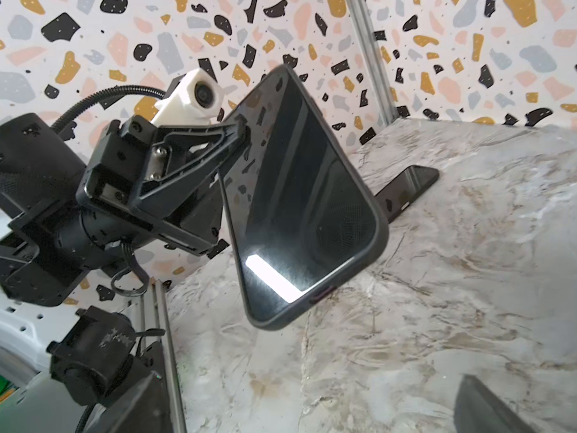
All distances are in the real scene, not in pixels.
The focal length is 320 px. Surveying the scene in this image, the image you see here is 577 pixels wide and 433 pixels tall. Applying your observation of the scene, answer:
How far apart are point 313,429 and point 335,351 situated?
3.31 inches

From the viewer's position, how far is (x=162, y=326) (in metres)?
0.61

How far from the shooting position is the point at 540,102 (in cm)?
54.3

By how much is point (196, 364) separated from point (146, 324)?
0.20 meters

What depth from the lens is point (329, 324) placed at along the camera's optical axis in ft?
1.42

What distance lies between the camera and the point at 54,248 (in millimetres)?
285

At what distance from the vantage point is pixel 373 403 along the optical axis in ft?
1.08

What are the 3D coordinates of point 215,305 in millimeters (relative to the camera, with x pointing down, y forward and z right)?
(149, 590, -128)

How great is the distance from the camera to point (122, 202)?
224 millimetres

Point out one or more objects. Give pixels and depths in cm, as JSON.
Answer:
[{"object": "phone", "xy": [304, 194], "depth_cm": 15.1}, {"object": "case", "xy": [378, 224], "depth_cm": 11.9}]

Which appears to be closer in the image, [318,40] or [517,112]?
[517,112]

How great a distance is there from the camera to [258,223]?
166 mm

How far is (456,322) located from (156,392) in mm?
345

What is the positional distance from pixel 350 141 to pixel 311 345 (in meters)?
0.59

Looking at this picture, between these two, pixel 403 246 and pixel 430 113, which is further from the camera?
pixel 430 113

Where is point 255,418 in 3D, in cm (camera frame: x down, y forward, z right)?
(21.9, 38.0, -3.6)

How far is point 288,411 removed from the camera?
367 mm

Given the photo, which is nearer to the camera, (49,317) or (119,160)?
(119,160)
